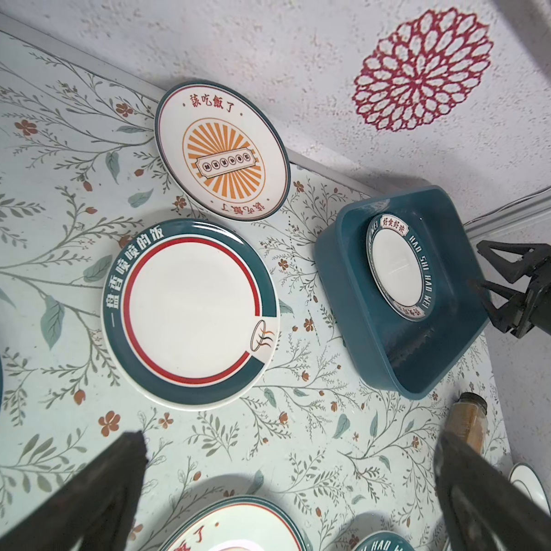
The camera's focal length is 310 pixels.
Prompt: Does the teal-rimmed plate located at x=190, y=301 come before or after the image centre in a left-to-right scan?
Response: Before.

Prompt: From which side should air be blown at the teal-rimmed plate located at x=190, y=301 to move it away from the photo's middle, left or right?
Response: Right.

